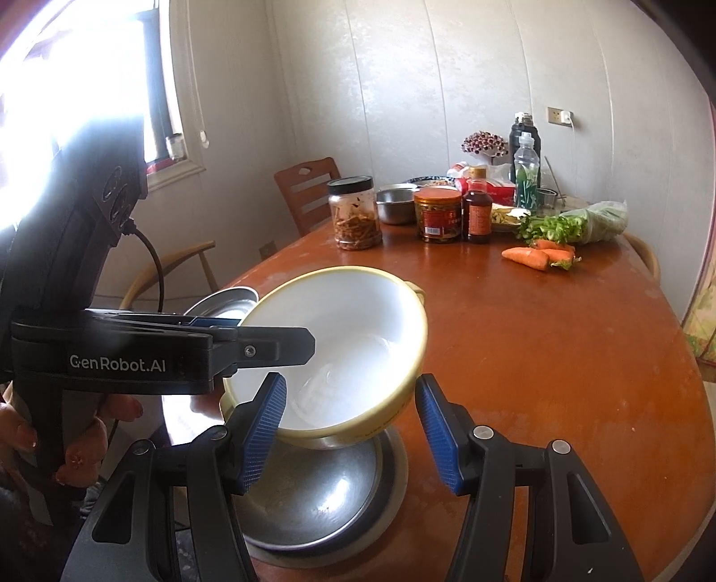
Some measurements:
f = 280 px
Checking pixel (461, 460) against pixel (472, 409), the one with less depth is pixel (461, 460).
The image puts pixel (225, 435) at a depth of 0.073 m.
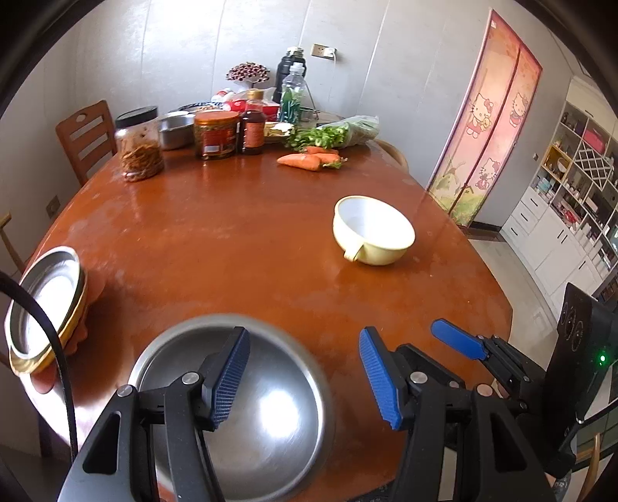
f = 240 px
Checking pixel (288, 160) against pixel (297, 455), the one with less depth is pixel (297, 455).
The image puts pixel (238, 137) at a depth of 0.462 m.
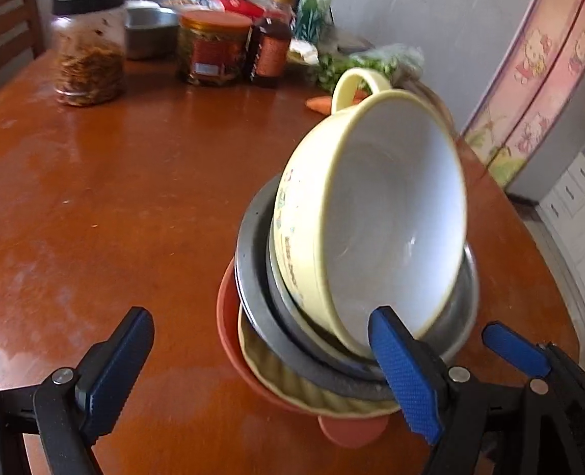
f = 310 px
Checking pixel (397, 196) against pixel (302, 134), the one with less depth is pixel (397, 196).
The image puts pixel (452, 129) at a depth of 0.602 m.
